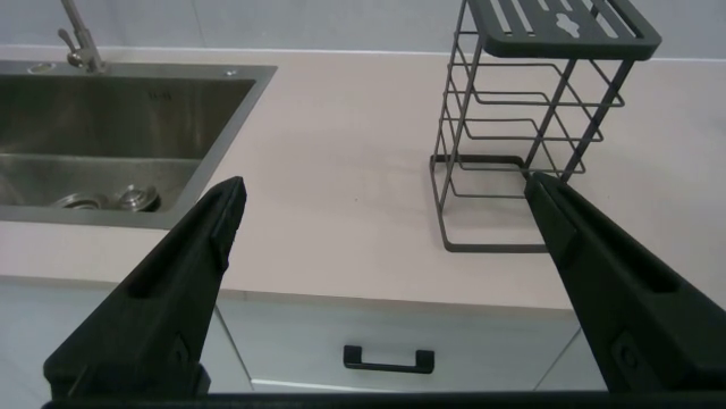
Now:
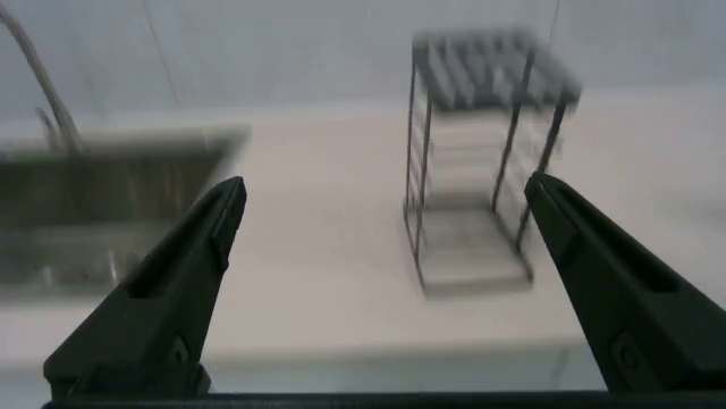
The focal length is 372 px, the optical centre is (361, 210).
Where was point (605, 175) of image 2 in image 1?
[654, 143]
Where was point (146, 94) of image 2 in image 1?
[169, 20]
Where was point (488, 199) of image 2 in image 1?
[523, 159]
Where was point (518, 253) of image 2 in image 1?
hidden
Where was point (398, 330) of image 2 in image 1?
[417, 282]
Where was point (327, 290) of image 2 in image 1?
[346, 236]
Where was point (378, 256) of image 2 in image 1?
[401, 206]
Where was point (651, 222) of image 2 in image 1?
[702, 196]
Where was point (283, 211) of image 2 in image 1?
[305, 153]
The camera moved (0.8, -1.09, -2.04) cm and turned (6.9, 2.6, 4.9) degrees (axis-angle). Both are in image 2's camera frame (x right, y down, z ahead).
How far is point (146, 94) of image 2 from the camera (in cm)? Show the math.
Match in image 1: (169, 20)
Lens distortion: small
Corrected for the turn = (169, 20) rotated by (-6.9, -2.6, -4.9) degrees = (144, 86)
Disparity in y = 86 − 94 = -8 px, too small to triangulate
Estimated depth ≈ 77.7 cm
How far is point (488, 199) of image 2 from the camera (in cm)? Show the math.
Match in image 1: (523, 159)
Lens distortion: small
Corrected for the turn = (523, 159) rotated by (-6.9, -2.6, -4.9) degrees = (499, 192)
Disparity in x = 499 − 488 = 11 px
Pixels from centre = 499 − 361 = 138 px
Depth = (focal length × move right − pixels from centre × move ahead) ÷ disparity = (372 × 0.8 − 138 × (-2.04)) ÷ 11 = (297.6 − (-281.52)) ÷ 11 = 579.12 ÷ 11 = 52.6 cm
